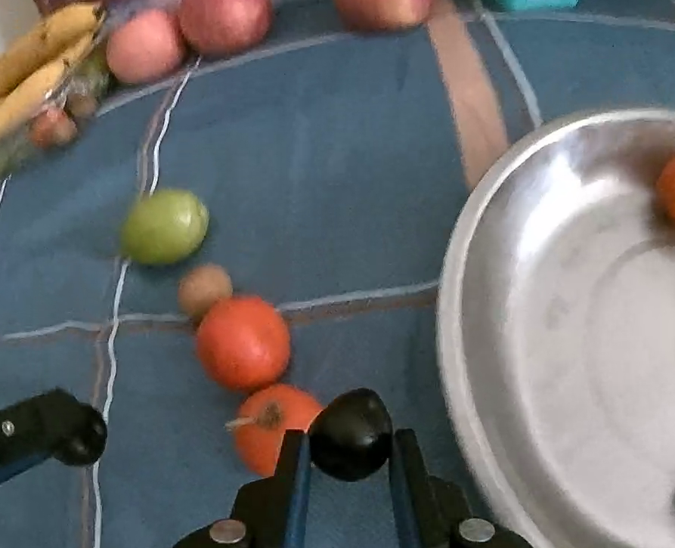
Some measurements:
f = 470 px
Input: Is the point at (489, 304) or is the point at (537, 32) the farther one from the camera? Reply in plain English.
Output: Of the point at (489, 304) and the point at (537, 32), the camera is farther from the point at (537, 32).
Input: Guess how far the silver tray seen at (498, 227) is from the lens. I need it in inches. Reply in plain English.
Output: The estimated depth of the silver tray seen at (498, 227) from the camera is 7.1 in.
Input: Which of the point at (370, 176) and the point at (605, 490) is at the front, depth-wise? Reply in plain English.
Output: Comparing the point at (370, 176) with the point at (605, 490), the nearer to the camera is the point at (605, 490).
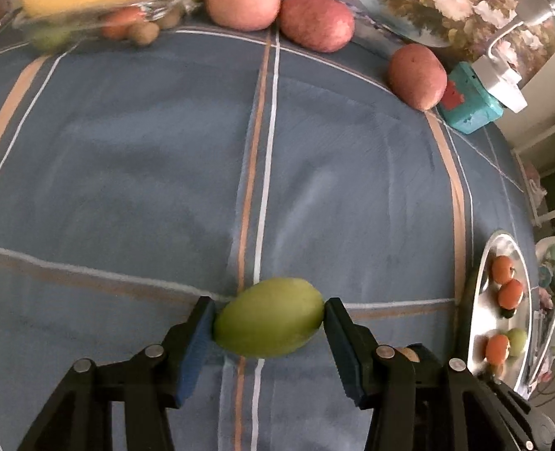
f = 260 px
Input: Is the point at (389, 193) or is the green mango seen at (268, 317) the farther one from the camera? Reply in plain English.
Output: Of the point at (389, 193) and the green mango seen at (268, 317), the camera is farther from the point at (389, 193).
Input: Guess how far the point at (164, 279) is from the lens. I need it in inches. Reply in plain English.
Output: The estimated depth of the point at (164, 279) from the camera is 4.7 in.
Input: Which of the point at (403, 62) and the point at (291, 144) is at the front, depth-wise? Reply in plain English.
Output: Comparing the point at (403, 62) with the point at (291, 144), the nearer to the camera is the point at (291, 144).
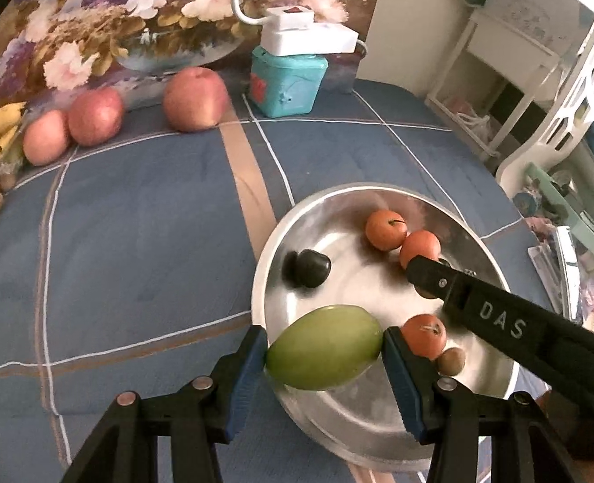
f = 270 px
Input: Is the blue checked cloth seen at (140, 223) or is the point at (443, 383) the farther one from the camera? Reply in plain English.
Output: Of the blue checked cloth seen at (140, 223) and the point at (443, 383), the camera is farther from the blue checked cloth seen at (140, 223).
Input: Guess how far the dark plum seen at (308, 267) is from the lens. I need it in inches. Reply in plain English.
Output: The estimated depth of the dark plum seen at (308, 267) from the camera is 7.3 in.
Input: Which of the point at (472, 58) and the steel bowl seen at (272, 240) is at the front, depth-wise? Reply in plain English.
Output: Comparing the point at (472, 58) with the steel bowl seen at (272, 240), the nearer to the camera is the steel bowl seen at (272, 240).
